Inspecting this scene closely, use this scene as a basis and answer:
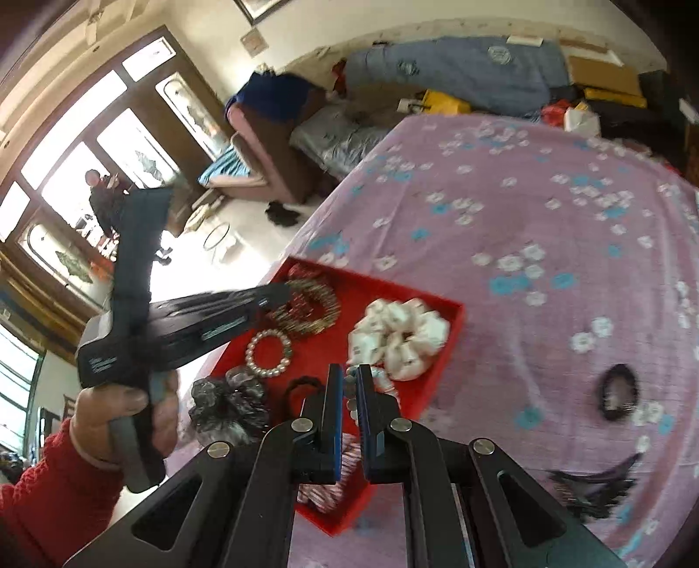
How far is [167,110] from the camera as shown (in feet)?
6.833

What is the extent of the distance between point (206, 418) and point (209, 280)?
79.65 inches

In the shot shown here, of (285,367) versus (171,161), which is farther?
(171,161)

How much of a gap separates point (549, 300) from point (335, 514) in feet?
0.977

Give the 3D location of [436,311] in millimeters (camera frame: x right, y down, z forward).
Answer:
(87, 10, 246)

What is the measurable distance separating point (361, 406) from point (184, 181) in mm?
3673

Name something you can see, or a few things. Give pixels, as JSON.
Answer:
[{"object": "dark clips", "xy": [589, 484]}, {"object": "strand", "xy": [350, 389]}]

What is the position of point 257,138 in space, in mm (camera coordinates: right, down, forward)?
(-552, -1020, 1392)

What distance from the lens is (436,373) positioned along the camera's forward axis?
8.20 inches

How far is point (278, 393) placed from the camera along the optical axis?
0.934 feet

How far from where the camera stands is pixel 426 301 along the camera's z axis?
0.819 ft

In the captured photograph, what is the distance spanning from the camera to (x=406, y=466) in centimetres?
6.5

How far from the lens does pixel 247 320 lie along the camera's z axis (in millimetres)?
164

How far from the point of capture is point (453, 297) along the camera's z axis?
0.270m

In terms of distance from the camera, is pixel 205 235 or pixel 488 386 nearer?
pixel 488 386

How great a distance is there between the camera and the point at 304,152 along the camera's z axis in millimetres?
1524

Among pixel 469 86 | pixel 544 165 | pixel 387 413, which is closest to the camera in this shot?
pixel 387 413

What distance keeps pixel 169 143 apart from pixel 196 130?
40.9cm
